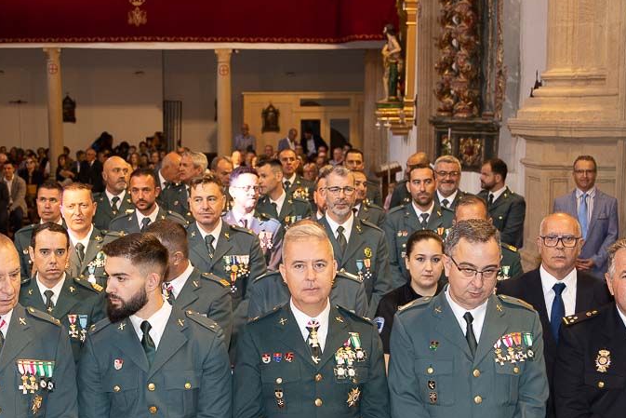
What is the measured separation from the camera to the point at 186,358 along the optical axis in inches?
151

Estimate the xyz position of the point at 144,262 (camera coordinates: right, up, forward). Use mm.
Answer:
(-543, -174, 3819)

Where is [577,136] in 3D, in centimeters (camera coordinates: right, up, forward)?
(190, 52, 875)

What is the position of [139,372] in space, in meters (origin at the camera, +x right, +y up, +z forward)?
(-0.56, -0.53, 3.80)

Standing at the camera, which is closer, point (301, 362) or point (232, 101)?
point (301, 362)

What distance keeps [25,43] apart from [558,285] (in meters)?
17.2

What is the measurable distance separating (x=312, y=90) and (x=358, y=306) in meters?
20.5

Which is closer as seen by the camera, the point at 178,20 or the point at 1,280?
the point at 1,280

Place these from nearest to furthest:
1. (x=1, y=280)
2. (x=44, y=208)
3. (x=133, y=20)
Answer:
(x=1, y=280) < (x=44, y=208) < (x=133, y=20)

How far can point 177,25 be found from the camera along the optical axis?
20965mm

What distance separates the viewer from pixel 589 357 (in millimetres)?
3914

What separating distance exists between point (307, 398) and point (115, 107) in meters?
22.0

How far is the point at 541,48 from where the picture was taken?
10.7 m

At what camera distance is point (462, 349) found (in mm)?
3806

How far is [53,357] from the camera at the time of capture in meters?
3.80

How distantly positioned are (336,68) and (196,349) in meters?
22.2

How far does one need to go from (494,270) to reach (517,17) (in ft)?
27.2

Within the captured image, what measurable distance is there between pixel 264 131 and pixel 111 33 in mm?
5479

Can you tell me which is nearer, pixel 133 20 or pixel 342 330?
pixel 342 330

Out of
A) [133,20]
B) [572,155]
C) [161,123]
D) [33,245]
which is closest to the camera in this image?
[33,245]

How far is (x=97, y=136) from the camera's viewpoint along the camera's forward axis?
993 inches

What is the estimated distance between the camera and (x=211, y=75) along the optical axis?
25.8 m

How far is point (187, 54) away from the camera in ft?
84.0
